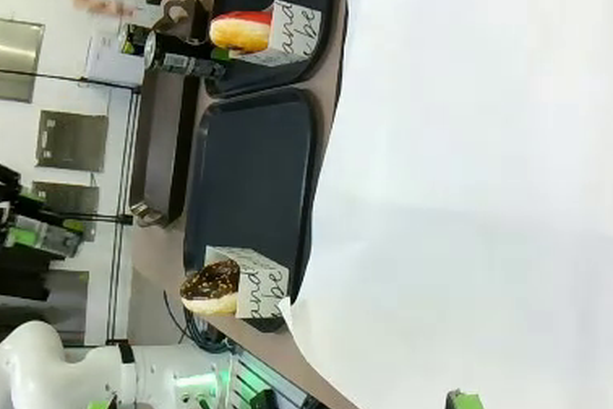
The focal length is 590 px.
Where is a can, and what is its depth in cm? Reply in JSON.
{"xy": [167, 54], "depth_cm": 74.3}
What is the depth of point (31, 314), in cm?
370.5
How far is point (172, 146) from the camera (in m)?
1.009
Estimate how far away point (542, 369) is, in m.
0.303
